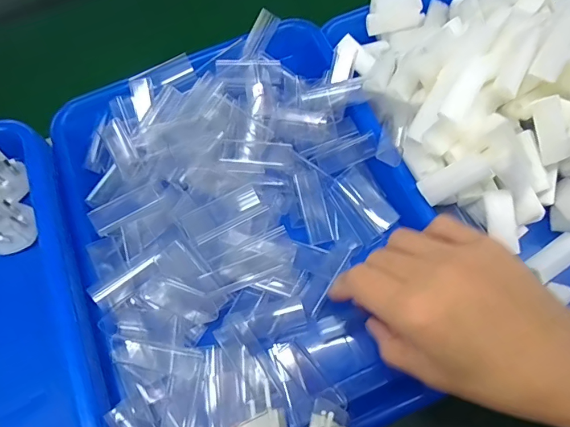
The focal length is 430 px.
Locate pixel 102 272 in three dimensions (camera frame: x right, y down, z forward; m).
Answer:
(-0.131, 0.043, 0.308)

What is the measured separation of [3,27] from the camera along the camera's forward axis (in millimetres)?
1107

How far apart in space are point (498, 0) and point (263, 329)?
0.321 metres

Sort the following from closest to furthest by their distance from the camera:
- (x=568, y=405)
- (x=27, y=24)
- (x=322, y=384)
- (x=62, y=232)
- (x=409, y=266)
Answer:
1. (x=568, y=405)
2. (x=409, y=266)
3. (x=322, y=384)
4. (x=62, y=232)
5. (x=27, y=24)

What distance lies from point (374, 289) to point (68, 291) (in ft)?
0.658

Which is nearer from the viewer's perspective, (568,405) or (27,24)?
(568,405)

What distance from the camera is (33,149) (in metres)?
0.336

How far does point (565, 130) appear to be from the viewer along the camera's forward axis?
0.975ft

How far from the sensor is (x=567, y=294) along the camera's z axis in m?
0.288

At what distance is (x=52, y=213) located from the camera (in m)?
0.316

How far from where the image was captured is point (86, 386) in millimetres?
260

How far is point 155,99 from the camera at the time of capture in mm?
350

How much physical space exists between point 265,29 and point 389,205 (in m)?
0.188

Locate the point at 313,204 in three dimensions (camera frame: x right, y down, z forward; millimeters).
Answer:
(22, -7, 329)

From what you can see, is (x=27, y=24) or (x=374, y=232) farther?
(x=27, y=24)

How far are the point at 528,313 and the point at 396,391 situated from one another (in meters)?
0.111

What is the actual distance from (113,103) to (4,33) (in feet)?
3.271

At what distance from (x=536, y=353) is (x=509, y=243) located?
115mm

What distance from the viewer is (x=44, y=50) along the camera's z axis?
113.9cm

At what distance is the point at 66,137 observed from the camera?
0.365 meters

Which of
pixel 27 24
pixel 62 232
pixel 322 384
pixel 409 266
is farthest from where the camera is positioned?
pixel 27 24

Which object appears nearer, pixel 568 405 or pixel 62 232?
pixel 568 405

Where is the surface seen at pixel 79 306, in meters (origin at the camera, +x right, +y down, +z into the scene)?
(-0.135, 0.061, 0.283)
